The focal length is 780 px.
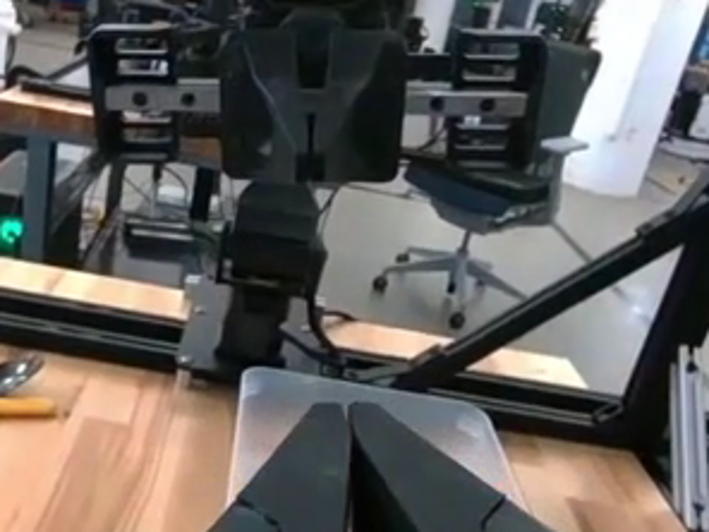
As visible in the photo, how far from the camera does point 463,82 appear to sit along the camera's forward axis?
338 millimetres

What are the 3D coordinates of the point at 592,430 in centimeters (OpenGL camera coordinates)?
(21.9, -15.3, -73.6)

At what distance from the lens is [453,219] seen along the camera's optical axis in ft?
10.71

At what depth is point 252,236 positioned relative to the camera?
638 mm

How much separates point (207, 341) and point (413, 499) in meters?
0.64

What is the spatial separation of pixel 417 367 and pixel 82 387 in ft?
0.96

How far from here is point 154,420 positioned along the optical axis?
608 mm

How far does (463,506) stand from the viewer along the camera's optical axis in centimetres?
7.3

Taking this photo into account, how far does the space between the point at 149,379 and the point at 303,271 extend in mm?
168

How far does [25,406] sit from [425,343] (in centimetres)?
43.0

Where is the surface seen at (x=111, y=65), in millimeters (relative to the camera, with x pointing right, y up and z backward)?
(-103, 84, -322)

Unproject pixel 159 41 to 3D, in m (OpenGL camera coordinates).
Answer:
(-0.083, 0.094, -0.325)

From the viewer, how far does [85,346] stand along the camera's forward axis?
26.51 inches

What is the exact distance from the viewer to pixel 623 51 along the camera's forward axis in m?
5.17

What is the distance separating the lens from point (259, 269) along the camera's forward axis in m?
0.64

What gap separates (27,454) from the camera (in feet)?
1.74

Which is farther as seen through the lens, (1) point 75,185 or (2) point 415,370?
(1) point 75,185

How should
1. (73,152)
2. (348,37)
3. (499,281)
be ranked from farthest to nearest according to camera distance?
(499,281), (73,152), (348,37)

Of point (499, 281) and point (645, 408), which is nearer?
point (645, 408)

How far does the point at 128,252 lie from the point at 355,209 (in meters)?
1.92

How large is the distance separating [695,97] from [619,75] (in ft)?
3.15

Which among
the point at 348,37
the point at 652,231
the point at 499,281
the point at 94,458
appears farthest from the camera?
the point at 499,281

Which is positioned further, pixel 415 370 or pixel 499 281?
pixel 499 281
